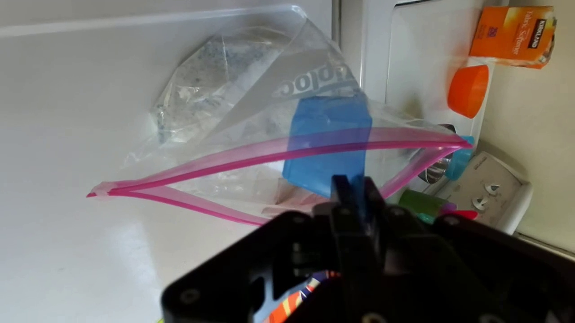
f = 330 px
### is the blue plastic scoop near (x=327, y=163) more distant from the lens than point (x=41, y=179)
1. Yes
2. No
2

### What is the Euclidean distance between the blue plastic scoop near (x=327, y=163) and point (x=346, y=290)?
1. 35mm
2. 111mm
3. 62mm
2

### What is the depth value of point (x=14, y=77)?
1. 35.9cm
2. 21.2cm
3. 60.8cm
2

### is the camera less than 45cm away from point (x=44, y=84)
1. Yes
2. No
1

